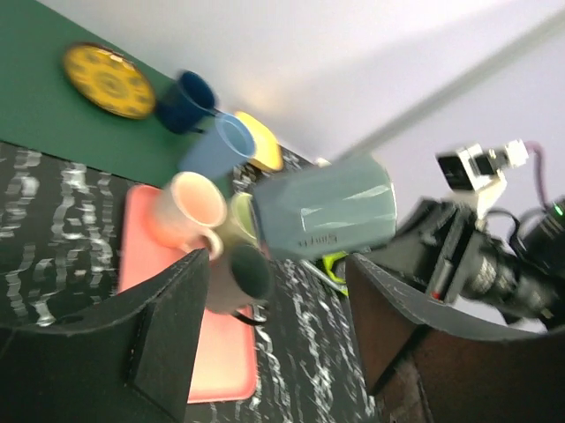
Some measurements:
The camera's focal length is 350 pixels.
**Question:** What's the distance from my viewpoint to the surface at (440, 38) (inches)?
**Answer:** ~31.2 inches

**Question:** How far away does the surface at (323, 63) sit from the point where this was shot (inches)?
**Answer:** ~30.9 inches

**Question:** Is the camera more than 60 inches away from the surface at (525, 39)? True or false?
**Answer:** false

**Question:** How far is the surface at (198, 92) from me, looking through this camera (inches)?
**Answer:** ~25.7 inches

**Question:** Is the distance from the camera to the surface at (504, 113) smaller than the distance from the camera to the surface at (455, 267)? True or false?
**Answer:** false

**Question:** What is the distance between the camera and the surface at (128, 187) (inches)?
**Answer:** ~20.3 inches

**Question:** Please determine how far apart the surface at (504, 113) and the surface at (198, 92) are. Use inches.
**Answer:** ~29.0 inches

